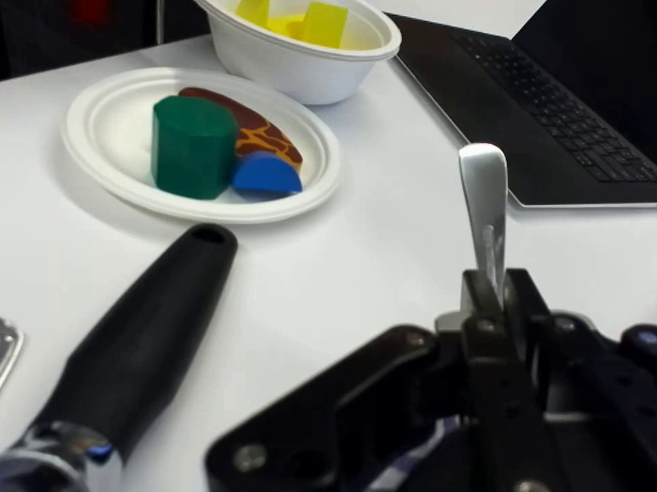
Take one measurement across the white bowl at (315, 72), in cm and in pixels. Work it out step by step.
Real size ≈ 12.7 cm
Opposite edges: (216, 52), (397, 52)
Size in pixels = 397 - 216 = 181 px
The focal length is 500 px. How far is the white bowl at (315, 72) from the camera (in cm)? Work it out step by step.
Depth = focal length · real size / size in pixels = 500 · 12.7 / 181 = 35.1 cm
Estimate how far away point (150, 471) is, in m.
0.17
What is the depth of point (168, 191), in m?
0.26
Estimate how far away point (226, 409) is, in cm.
19.4
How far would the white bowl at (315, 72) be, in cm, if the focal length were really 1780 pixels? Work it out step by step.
Depth = focal length · real size / size in pixels = 1780 · 12.7 / 181 = 124.9 cm
